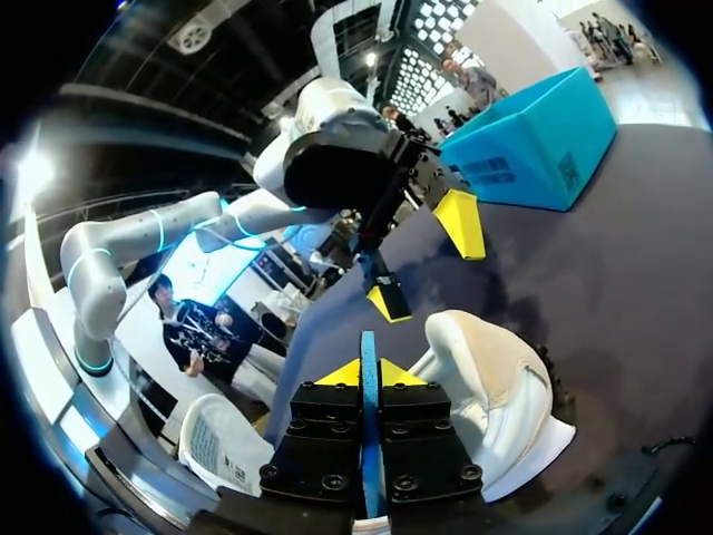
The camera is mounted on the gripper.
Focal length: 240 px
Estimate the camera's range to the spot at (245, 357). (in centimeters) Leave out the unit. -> 145
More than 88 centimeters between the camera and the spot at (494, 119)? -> No.
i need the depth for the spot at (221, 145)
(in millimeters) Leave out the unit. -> 4362
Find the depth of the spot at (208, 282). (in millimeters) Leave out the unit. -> 1689
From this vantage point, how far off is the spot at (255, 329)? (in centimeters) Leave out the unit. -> 278
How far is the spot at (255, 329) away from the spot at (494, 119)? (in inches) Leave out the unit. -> 125
